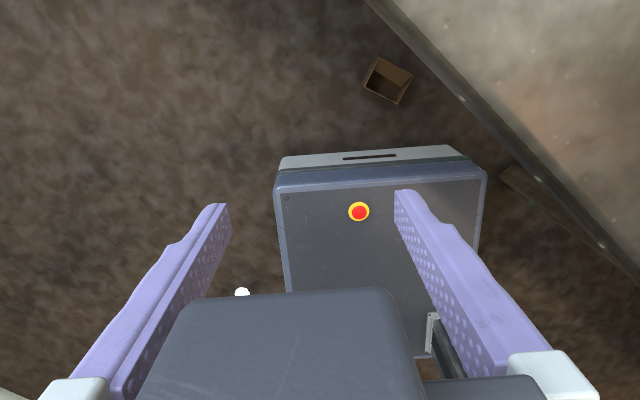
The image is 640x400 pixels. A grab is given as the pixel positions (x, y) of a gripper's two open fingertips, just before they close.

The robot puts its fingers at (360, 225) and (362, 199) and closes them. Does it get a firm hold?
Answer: Yes

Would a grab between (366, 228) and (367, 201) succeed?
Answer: No

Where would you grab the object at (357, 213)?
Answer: [[357, 197], [360, 226]]

